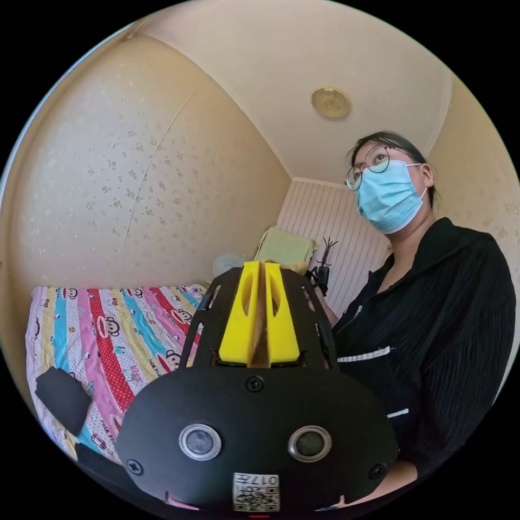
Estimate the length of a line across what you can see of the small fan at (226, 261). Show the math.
Actual span ≈ 35.6 cm
Opposite edges: (212, 267), (245, 255)
Span in the image = √((245 - 212)² + (267 - 255)²) = 35 px
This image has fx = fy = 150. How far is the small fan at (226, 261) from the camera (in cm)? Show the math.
Depth = focal length × actual span / span in the image = 150 × 35.6 / 35 = 152.6 cm
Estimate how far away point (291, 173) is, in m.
2.59
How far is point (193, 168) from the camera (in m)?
1.18
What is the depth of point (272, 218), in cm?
272.8
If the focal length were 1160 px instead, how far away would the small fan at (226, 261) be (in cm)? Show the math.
Depth = focal length × actual span / span in the image = 1160 × 35.6 / 35 = 1179.9 cm
